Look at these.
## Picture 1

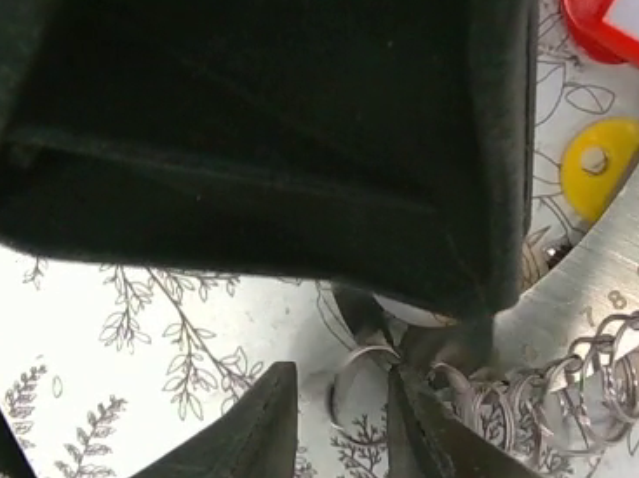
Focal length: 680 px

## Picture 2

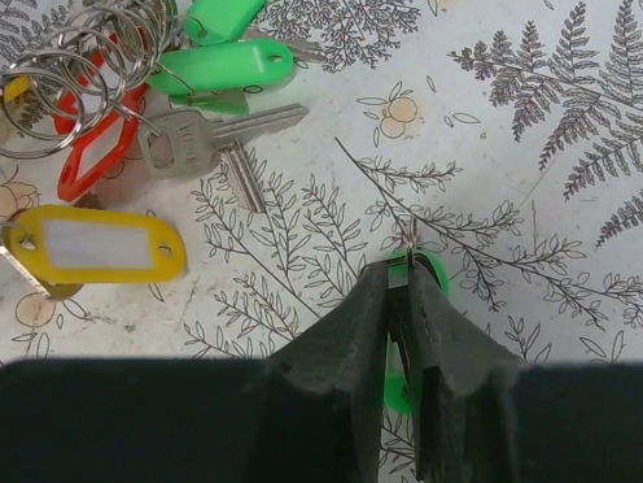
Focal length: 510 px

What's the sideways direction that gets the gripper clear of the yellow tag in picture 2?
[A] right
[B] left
[A] right
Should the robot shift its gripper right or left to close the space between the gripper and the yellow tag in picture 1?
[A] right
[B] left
[A] right
